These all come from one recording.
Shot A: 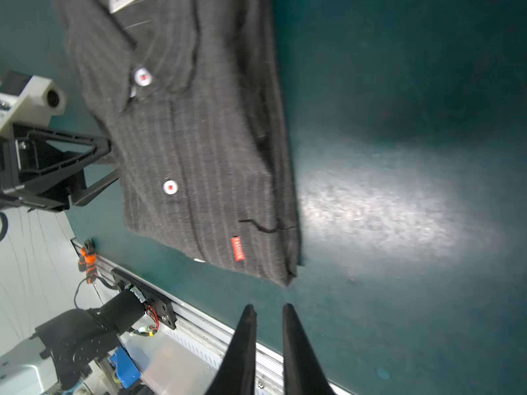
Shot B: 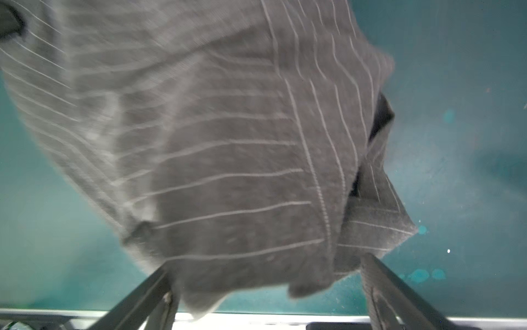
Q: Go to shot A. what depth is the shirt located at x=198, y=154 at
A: approx. 17.3 cm
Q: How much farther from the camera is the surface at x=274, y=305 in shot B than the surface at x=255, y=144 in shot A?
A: 8.5 cm
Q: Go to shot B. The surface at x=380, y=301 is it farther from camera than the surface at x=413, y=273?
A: no
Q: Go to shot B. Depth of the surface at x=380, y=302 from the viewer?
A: approx. 8.0 cm
